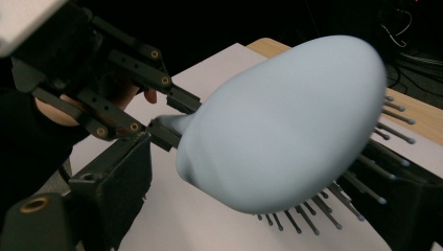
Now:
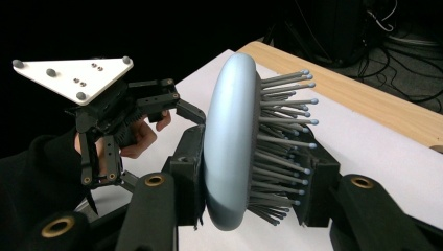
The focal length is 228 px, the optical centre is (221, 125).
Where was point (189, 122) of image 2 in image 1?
hidden
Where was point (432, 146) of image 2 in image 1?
out of view
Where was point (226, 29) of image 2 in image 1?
[235, 31]
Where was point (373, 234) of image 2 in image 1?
on the gripper
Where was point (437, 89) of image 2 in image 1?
out of view
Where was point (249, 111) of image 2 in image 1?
moved
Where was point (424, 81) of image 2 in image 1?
[436, 100]
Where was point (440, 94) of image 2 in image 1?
out of view
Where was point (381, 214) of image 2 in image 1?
on the gripper
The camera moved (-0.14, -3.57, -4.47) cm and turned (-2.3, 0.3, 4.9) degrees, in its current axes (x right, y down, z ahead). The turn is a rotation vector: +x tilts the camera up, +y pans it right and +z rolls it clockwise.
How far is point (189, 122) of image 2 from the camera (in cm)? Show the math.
In image 1: hidden, so can't triangulate
Depth ≈ 53.4 cm
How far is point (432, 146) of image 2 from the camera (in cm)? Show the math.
In image 1: out of view, so can't triangulate
Depth ≈ 37.7 cm
